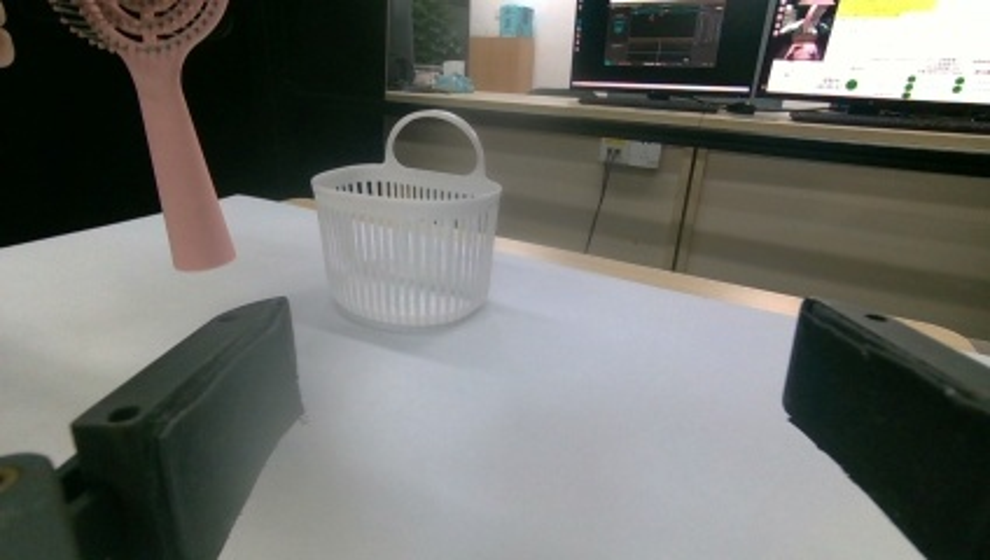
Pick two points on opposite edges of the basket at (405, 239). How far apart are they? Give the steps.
Physical size ≈ 12.8 cm
Edge pixels: (319, 236), (497, 207)
Size in the image = √((497 - 319)² + (236 - 207)²) = 180 px
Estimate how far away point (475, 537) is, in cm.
20.4
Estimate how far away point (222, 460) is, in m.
0.068
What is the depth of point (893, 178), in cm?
122.7
